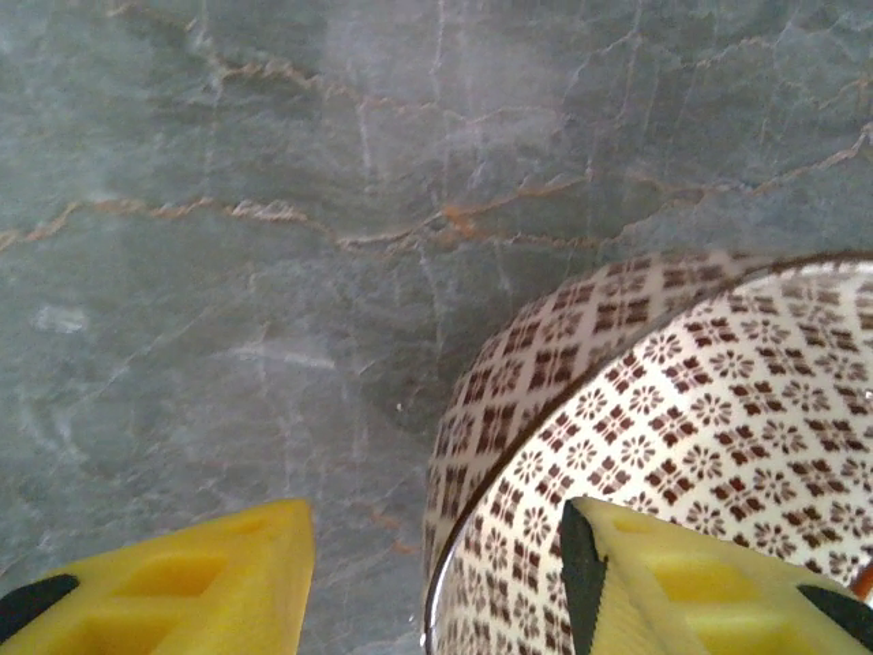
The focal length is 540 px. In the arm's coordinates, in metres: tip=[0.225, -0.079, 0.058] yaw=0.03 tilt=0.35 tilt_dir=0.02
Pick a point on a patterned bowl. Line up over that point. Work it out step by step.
Patterned bowl: at (692, 392)
Going straight down, the gripper lands at: (369, 384)
Error right in the picture ~ 0.075 m
Error up in the picture ~ -0.003 m
Picture right, in the arm's axes = (cos(yaw), sin(yaw)) = (cos(0.03), sin(0.03)) = (1.000, 0.030)
Picture up, in the arm's axes = (-sin(yaw), cos(yaw)) = (-0.030, 1.000)
Move = error right * picture right + error up * picture up = 0.075 * (1.000, 0.030) + (-0.003) * (-0.030, 1.000) = (0.075, -0.001) m
Goal = tip + move = (0.225, -0.079) + (0.075, -0.001) = (0.300, -0.080) m
Distance to move = sqrt(0.075**2 + (-0.001)**2) = 0.075 m
Lined up before the move (within 0.02 m)? 0.075 >= 0.02, so no
